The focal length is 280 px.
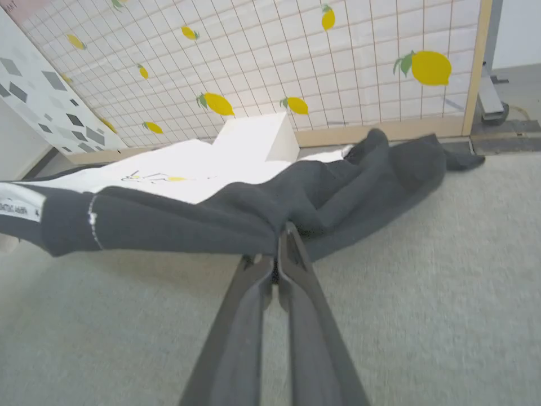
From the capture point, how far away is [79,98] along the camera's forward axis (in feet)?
3.503

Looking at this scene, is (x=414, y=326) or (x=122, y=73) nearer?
(x=414, y=326)

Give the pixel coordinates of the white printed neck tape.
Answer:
[7,205]

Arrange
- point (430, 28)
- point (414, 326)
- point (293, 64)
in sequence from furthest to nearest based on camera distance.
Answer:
point (293, 64)
point (430, 28)
point (414, 326)

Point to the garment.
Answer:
(186, 216)

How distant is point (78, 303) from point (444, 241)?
0.354 meters

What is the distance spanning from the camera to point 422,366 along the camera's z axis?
6.26 inches

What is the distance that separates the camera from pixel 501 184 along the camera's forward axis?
0.224 meters

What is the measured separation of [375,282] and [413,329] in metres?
0.038

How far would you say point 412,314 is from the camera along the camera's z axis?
0.588ft

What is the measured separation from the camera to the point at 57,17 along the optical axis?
796 mm

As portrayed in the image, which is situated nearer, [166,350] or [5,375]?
[166,350]

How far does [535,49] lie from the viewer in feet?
2.207

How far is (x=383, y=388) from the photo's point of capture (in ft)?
0.519

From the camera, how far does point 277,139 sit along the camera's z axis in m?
0.785

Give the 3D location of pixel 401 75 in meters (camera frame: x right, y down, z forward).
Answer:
(0.310, -0.301, 0.653)

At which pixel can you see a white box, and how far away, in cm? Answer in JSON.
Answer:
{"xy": [257, 138], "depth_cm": 79.8}

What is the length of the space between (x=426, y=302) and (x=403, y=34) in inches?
24.10

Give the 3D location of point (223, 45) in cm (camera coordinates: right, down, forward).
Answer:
(-12.4, -41.8, 72.8)

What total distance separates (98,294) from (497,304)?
34.2 centimetres
